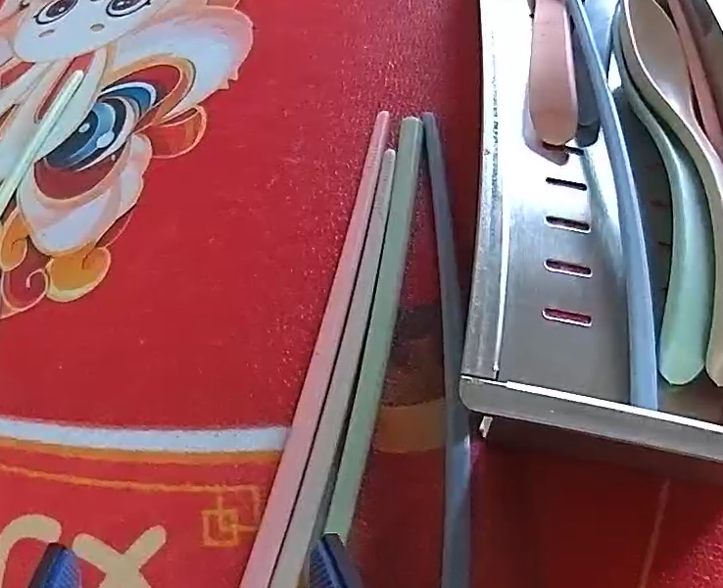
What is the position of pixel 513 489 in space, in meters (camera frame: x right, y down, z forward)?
(0.041, 0.047, 0.146)

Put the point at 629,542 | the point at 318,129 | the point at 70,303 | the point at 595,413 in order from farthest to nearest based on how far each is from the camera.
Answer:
1. the point at 318,129
2. the point at 70,303
3. the point at 629,542
4. the point at 595,413

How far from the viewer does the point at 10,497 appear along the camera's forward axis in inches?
6.01

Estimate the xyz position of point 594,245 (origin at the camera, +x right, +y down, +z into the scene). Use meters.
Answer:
(0.073, -0.017, 0.178)

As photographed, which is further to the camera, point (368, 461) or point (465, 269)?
point (465, 269)

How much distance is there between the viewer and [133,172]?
212 mm

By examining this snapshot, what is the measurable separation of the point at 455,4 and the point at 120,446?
225 mm

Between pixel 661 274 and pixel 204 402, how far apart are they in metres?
0.144

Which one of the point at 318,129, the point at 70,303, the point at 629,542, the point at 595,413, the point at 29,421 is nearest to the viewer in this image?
the point at 595,413

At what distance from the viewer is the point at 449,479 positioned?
145 mm

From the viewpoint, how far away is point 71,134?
0.231m

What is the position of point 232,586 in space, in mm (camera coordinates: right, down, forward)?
(-30, 73, 137)

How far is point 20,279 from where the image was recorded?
19.4 cm

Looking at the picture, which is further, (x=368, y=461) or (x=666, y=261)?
(x=666, y=261)

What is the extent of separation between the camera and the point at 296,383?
16.5 cm

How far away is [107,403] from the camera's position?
166 millimetres

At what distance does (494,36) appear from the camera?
6.73 inches

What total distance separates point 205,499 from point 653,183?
17.5 centimetres

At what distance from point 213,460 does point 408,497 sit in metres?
0.053

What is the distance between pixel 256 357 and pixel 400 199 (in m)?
0.066

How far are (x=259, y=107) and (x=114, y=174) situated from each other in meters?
0.061

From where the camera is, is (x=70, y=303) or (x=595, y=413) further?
(x=70, y=303)

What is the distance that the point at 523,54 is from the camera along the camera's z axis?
0.223 m
